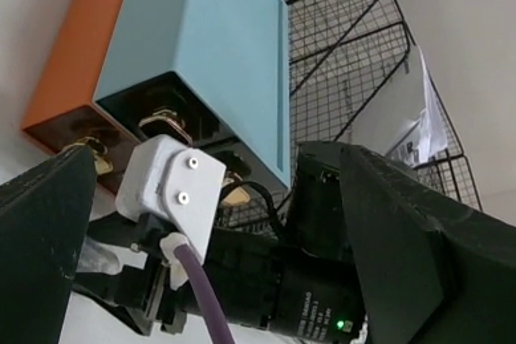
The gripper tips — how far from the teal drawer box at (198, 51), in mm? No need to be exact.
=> approx. 215 mm
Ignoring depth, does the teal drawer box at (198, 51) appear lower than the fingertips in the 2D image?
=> no
